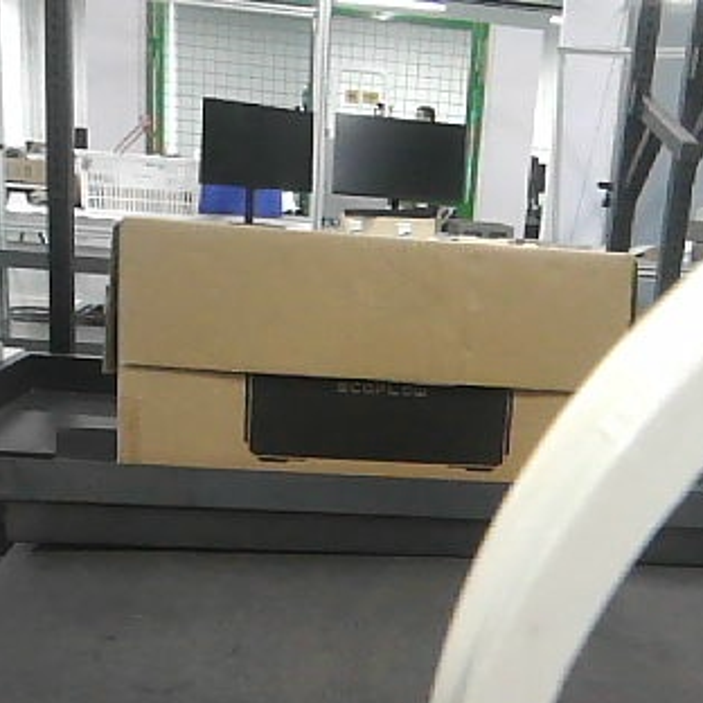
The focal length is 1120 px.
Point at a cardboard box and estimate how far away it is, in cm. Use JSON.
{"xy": [273, 348], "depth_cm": 97.6}
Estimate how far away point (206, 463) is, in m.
0.993
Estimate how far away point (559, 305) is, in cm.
99.8
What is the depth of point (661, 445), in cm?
8.3
